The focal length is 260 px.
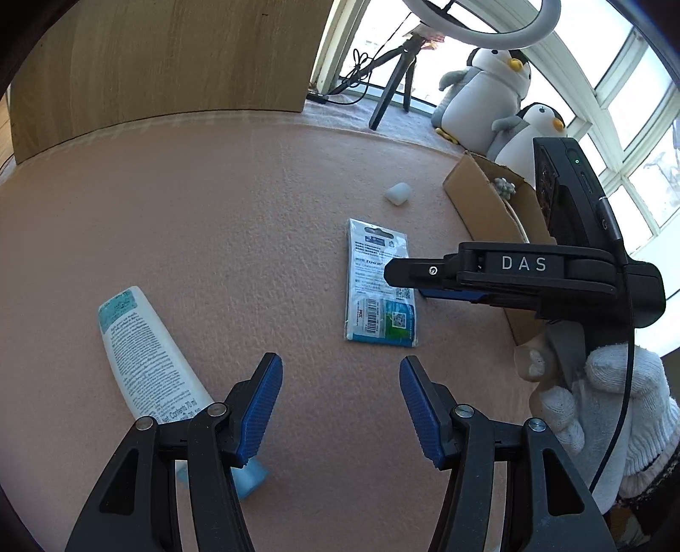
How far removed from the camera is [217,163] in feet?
0.732

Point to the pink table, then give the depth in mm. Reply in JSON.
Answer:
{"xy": [213, 221], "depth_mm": 190}

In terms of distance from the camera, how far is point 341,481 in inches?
5.13

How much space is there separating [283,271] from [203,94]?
0.299 m

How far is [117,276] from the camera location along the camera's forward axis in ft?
0.467

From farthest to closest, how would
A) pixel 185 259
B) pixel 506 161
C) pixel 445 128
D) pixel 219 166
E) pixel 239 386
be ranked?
pixel 445 128 > pixel 506 161 > pixel 219 166 > pixel 185 259 > pixel 239 386

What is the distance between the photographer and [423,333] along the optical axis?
20.0cm

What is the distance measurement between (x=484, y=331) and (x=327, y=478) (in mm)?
188

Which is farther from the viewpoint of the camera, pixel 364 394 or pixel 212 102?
pixel 212 102

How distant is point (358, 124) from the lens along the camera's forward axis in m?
0.350

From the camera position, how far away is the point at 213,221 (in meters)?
0.190

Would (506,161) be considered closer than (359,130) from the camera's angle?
No

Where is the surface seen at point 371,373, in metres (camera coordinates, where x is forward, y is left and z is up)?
(0.171, -0.020, -0.057)

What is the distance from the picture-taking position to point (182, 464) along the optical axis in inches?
3.43

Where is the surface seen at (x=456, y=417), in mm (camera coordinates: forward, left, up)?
(71, -37, -41)

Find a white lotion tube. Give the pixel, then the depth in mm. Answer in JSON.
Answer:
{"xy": [149, 361], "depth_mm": 107}

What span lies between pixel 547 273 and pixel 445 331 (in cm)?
13.0

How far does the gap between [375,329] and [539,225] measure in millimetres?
349

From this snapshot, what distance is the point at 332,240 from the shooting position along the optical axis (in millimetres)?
216
